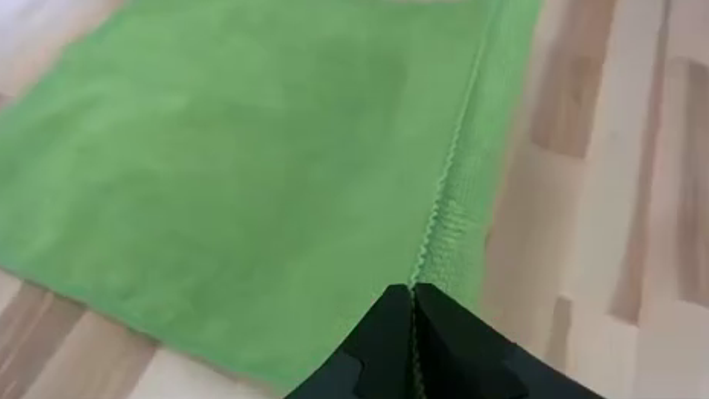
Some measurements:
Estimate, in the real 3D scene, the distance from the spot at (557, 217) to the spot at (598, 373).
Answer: About 9.2 cm, straight-line.
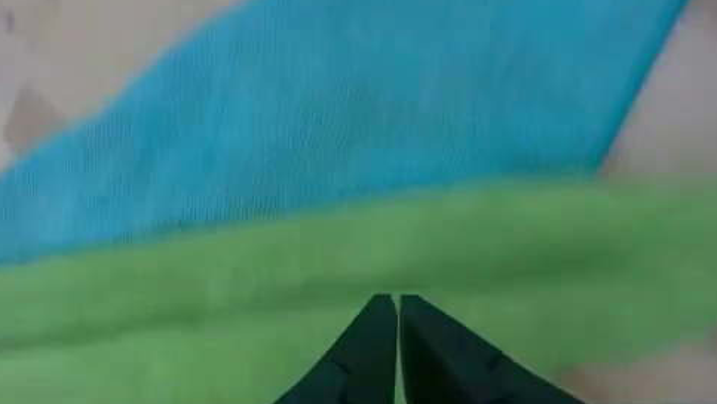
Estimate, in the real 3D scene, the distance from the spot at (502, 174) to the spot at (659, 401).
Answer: About 9.5 cm, straight-line.
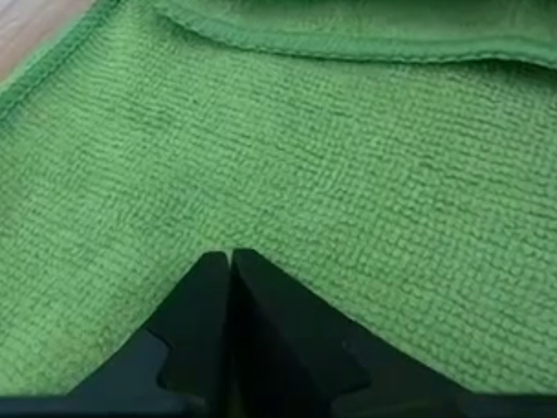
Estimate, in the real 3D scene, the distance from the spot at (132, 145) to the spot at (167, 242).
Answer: About 2.6 cm, straight-line.
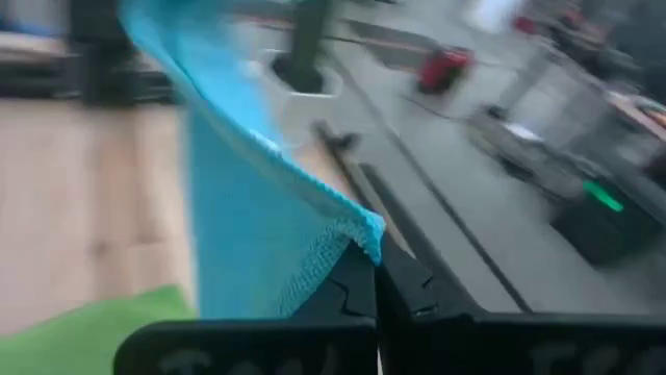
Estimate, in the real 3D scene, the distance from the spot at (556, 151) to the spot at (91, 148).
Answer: About 323.3 cm, straight-line.
